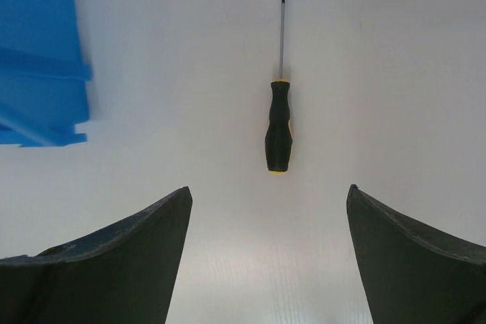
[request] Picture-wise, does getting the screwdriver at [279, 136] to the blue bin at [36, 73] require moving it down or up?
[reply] up
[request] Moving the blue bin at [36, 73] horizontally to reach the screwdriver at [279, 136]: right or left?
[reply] right
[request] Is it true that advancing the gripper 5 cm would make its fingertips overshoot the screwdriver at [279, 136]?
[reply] no
